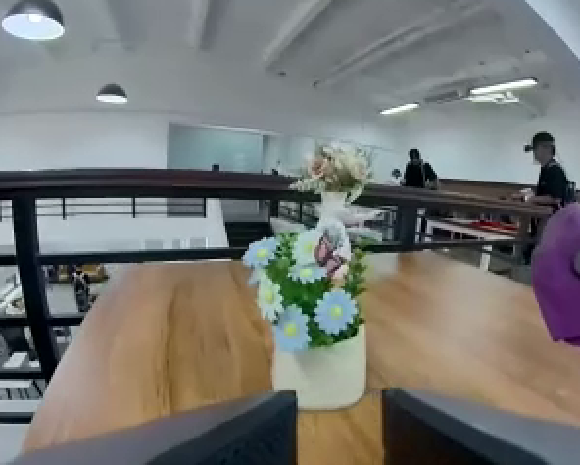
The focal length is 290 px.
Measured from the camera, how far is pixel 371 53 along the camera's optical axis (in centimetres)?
442.3

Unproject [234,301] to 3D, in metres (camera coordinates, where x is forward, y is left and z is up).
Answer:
(0.538, 0.104, -0.126)

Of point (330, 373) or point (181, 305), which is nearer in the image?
point (330, 373)

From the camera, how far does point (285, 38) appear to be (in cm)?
457.8

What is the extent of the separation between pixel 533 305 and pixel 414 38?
14.503 ft

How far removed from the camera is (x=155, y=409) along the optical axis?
263 mm

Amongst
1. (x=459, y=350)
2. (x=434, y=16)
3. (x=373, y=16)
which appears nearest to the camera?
(x=459, y=350)

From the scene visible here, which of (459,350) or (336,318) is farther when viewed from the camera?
(459,350)

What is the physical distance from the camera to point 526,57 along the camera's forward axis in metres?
3.141

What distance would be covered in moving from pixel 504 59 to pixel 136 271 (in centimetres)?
532.6

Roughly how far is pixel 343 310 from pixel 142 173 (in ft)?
2.388

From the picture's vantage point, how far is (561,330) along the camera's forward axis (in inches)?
8.45

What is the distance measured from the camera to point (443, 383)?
30.7cm

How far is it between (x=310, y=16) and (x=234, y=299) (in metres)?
4.629

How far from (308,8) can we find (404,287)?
4451mm

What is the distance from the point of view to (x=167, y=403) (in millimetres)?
274

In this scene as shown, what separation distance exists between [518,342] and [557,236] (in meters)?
0.262

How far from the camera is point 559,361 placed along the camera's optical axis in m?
0.318

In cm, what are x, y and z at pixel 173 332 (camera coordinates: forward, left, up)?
(41.4, 17.3, -14.4)

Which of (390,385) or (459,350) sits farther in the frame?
(459,350)

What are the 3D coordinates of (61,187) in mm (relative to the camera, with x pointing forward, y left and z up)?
(700, 606, 119)

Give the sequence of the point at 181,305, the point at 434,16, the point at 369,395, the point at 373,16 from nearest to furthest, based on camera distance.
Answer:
1. the point at 369,395
2. the point at 181,305
3. the point at 434,16
4. the point at 373,16

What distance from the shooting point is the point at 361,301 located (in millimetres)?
564
